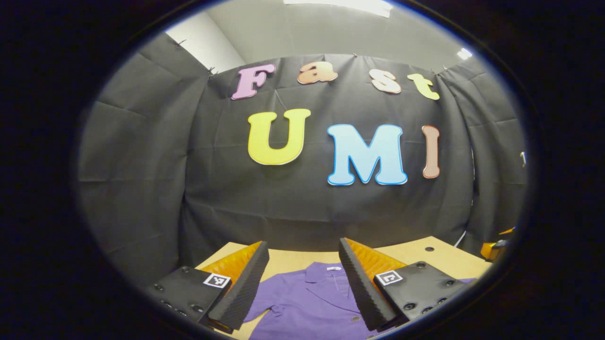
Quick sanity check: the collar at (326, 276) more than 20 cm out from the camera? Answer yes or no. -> yes
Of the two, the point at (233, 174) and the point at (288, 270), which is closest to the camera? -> the point at (288, 270)
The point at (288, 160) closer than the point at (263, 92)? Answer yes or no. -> yes
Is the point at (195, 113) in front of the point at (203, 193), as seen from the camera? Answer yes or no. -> no
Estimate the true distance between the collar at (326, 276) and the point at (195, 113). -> 150.6 cm
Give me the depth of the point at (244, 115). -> 86.1 cm
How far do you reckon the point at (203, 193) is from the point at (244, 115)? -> 62.9 cm
